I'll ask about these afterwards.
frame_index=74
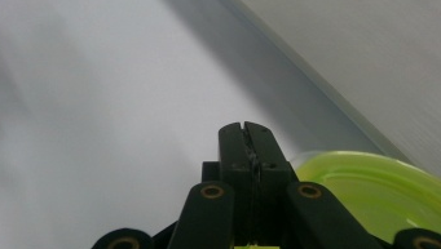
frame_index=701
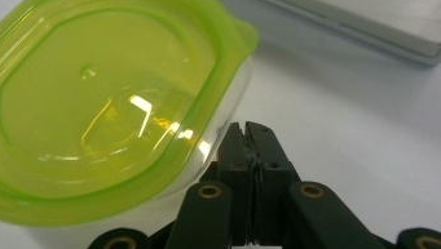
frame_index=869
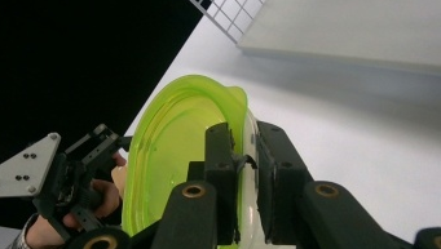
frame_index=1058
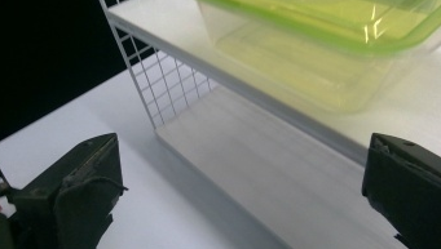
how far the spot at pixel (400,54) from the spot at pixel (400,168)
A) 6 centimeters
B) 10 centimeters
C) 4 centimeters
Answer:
A
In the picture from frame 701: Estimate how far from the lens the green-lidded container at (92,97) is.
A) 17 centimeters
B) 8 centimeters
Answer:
A
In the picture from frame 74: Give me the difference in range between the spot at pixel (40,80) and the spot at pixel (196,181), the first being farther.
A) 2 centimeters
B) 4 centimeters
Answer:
B
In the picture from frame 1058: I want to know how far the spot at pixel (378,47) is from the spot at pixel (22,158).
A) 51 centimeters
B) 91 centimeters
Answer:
A
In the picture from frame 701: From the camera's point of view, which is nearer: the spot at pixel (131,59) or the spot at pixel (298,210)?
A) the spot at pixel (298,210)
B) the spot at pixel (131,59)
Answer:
A
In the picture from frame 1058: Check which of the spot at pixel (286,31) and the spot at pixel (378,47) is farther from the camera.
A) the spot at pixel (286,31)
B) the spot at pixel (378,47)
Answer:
A
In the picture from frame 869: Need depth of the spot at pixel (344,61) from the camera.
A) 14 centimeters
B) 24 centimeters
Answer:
B
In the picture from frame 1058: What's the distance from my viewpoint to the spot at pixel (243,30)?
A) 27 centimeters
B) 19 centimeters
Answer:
B
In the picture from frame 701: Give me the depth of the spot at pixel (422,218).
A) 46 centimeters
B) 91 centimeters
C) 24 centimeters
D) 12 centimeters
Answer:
D
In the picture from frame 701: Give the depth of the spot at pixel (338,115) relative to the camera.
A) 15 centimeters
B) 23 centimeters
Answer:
A
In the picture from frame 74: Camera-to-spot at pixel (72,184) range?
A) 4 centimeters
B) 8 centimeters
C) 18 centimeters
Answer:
C
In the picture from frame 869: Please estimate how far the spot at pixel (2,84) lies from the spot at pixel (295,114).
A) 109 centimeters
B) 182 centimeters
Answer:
A
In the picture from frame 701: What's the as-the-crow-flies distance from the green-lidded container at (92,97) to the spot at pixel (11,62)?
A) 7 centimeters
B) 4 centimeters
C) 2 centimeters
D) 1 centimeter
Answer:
A
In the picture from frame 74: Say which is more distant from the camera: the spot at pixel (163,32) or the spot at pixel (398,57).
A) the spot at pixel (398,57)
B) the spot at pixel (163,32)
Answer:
B
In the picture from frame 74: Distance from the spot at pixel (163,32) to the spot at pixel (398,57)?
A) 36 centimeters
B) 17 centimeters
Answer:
B
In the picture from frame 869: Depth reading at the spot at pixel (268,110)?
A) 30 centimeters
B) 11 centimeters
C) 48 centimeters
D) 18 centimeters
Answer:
A
